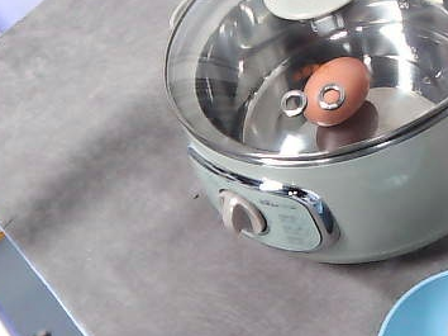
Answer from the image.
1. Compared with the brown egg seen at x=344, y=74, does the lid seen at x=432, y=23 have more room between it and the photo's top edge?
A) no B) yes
A)
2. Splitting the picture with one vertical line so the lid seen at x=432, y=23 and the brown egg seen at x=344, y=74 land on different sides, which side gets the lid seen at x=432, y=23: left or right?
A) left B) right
B)
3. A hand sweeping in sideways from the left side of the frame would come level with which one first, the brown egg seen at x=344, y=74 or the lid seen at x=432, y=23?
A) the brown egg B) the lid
A)
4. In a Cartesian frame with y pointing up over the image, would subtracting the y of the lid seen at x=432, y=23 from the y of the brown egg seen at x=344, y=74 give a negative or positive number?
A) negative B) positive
A)
